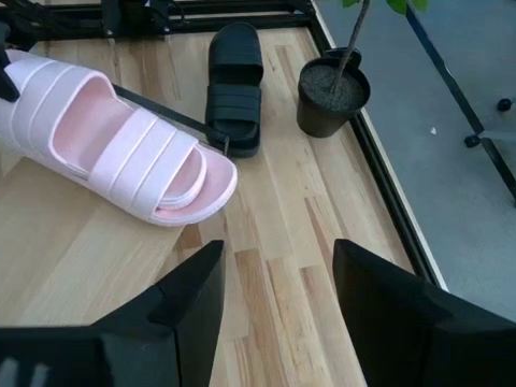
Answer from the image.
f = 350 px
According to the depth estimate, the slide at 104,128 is 353mm from the camera.
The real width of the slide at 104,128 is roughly 97mm.
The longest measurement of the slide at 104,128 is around 222mm.
